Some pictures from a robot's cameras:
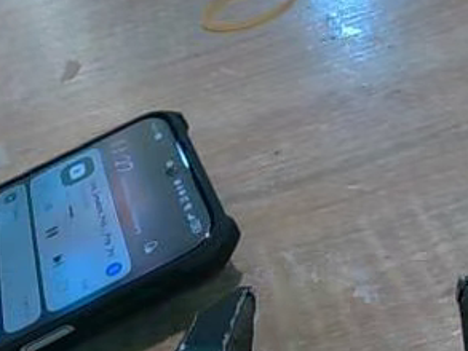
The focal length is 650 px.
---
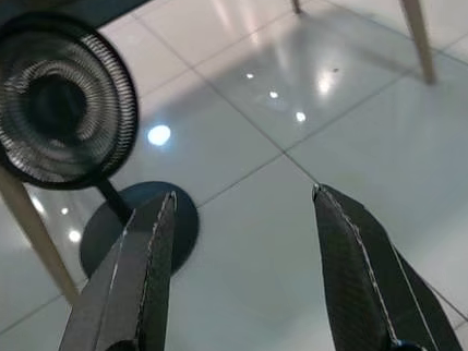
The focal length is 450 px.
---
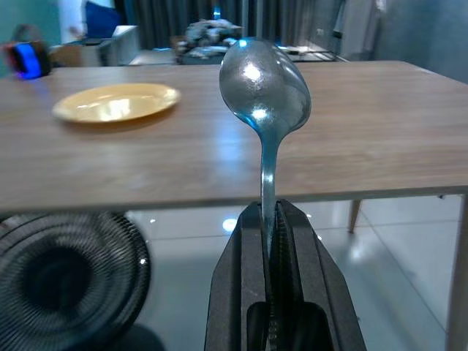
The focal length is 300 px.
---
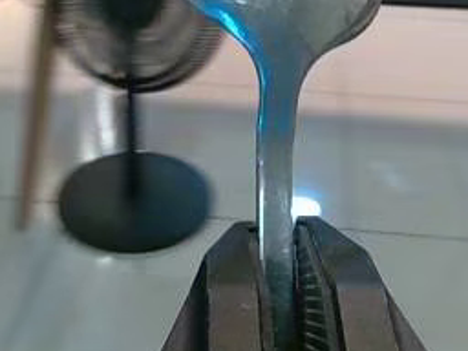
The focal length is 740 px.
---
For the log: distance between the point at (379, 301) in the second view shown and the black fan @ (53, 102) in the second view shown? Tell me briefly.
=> Straight line: 78.6 cm.
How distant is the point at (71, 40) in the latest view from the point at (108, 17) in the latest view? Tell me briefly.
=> 7.0 cm or so.
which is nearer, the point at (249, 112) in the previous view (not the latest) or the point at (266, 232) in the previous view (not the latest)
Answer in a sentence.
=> I'd say the point at (266, 232) in the previous view (not the latest).
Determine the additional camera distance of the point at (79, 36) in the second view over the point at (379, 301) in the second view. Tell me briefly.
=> 71.0 cm farther.
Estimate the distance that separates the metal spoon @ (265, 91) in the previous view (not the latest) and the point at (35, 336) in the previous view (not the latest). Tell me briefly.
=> Somewhere around 58.0 cm.
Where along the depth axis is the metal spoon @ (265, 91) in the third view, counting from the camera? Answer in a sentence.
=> Its depth is about 12.3 cm.
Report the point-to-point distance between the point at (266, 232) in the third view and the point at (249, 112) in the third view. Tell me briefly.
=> Estimated: 5.6 cm.
